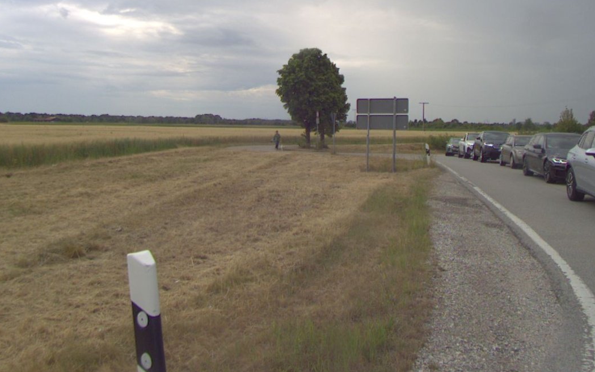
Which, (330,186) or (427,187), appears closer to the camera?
(427,187)

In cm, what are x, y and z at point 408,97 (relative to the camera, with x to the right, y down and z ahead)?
(443, -346, 2296)

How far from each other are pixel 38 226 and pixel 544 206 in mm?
9500

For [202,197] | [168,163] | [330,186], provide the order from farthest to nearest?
1. [168,163]
2. [330,186]
3. [202,197]

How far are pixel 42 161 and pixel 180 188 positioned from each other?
10.5 m

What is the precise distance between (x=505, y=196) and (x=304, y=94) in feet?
110

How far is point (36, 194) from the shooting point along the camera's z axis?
12.9m

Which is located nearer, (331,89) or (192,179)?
(192,179)

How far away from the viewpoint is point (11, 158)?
68.6ft

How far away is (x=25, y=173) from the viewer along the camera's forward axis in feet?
56.1

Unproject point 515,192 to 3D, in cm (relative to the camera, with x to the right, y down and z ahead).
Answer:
(524, 13, 1420)

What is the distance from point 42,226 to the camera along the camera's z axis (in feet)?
29.3

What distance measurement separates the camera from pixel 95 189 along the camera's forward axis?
14.0 meters

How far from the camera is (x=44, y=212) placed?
1072 centimetres

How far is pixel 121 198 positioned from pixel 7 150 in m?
10.8

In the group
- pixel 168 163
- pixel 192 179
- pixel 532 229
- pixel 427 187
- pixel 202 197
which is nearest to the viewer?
pixel 532 229

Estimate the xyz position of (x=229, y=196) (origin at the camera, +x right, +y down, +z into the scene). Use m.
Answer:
(-1.59, 0.23, 13.00)

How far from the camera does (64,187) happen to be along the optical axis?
46.6 feet

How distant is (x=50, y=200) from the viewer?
12067 millimetres

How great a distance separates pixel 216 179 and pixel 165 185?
9.36 ft

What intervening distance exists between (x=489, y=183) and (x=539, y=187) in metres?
1.26

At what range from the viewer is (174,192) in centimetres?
1384

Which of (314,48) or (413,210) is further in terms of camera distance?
(314,48)
